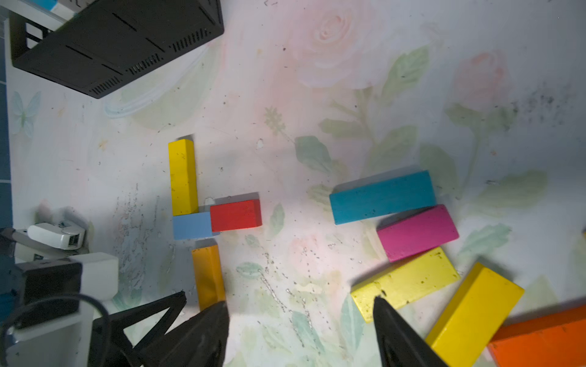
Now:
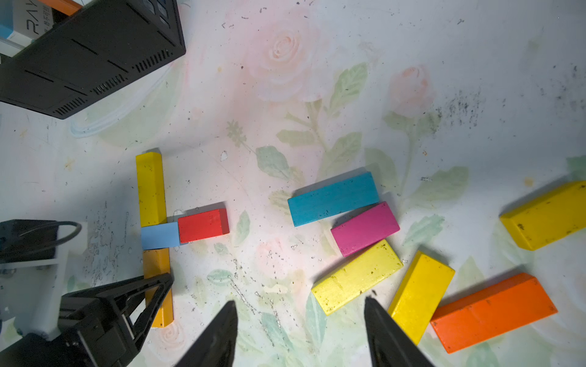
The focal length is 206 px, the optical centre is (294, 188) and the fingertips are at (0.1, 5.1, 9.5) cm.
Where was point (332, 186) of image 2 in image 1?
[381, 184]
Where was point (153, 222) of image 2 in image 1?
[185, 211]
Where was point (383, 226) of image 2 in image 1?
[439, 232]
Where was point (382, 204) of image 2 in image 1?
[439, 207]
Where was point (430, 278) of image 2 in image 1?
[492, 295]
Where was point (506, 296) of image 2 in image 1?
out of view
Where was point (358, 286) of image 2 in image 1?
[404, 295]
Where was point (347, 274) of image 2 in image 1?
[392, 281]
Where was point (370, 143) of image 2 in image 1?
[428, 138]
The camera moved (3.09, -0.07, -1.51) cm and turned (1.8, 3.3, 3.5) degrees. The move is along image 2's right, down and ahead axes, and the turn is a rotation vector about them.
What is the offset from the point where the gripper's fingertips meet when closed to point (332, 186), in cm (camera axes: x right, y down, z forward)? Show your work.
Same point in image 1: (381, 184)
Lens distortion: small
With the camera's turn undone = (381, 184) rotated by (-1.8, -3.3, -3.5) degrees = (367, 186)
Parallax in x = 367 − 332 = 35 px
Pixels from centre = 367 − 294 = 73 px
Depth = (focal length × move right − pixels from centre × move ahead) ÷ parallax = (206 × 3.09 − 73 × (-1.51)) ÷ 35 = (636.54 − (-110.23)) ÷ 35 = 746.77 ÷ 35 = 21.3 cm
Right of the camera = (x − centre x) × depth ÷ focal length = (332 − 294) × 21.3 ÷ 206 = 3.9 cm
Down from the camera = (y − centre y) × depth ÷ focal length = (186 − 188) × 21.3 ÷ 206 = -0.2 cm
Offset = (right, down, depth) − fingertips = (3.9, -0.2, 21.3) − (0.1, 5.1, 9.5) = (3.8, -5.3, 11.8) cm
Between the fingers? no
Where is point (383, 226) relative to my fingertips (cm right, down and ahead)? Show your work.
Same point in image 1: (439, 232)
Lens distortion: small
With the camera's turn undone = (439, 232) rotated by (-1.8, -3.3, -3.5) degrees = (425, 229)
Parallax in x = 425 − 383 = 42 px
Pixels from centre = 425 − 294 = 131 px
Depth = (focal length × move right − pixels from centre × move ahead) ÷ parallax = (206 × 3.09 − 131 × (-1.51)) ÷ 42 = (636.54 − (-197.81)) ÷ 42 = 834.35 ÷ 42 = 19.9 cm
Right of the camera ≈ 8.6 cm
Down from the camera ≈ 3.4 cm
Offset = (right, down, depth) − fingertips = (8.6, 3.4, 19.9) − (0.1, 5.1, 9.5) = (8.5, -1.7, 10.4) cm
Between the fingers? no
